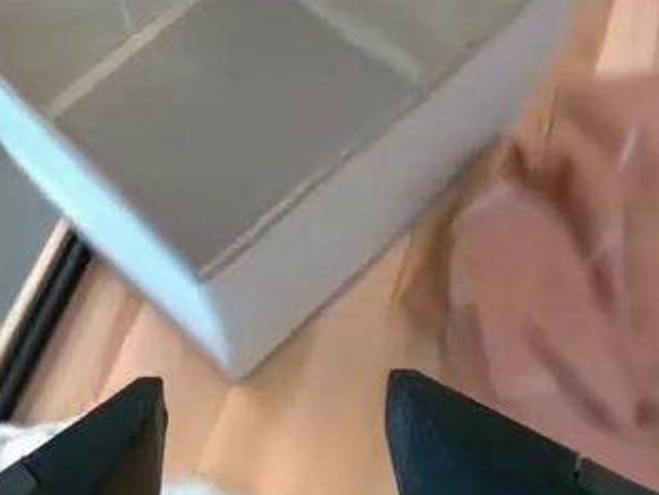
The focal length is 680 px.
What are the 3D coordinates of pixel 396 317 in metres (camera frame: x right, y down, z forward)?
(0.046, 0.050, 0.500)

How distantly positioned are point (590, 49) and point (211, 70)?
0.312m

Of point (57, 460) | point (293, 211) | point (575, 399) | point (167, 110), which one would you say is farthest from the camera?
point (167, 110)

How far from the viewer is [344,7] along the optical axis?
0.599 metres

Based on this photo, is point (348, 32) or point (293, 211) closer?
point (293, 211)

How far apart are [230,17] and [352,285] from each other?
27.4 centimetres

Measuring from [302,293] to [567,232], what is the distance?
21.5 cm

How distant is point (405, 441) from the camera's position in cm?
10.1

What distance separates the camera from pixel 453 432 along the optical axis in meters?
0.086

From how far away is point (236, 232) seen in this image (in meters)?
0.526

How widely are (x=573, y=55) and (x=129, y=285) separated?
40.6 centimetres

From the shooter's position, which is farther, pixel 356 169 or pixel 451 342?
pixel 451 342

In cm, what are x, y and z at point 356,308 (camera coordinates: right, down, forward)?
(1.8, 4.5, 50.4)

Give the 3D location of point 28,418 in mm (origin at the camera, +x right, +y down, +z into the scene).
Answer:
(-226, 128, 479)

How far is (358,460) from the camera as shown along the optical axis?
1.501 feet

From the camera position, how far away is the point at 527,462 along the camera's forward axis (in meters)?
0.076

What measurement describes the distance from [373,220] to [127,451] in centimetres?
36.7

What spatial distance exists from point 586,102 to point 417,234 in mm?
176

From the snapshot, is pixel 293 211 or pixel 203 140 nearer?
pixel 293 211

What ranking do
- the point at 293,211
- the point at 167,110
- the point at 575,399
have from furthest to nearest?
the point at 167,110 → the point at 575,399 → the point at 293,211

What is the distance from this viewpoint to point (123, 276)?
1.729ft

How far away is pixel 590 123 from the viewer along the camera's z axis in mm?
565

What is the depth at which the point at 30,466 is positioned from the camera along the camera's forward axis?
6.5 cm
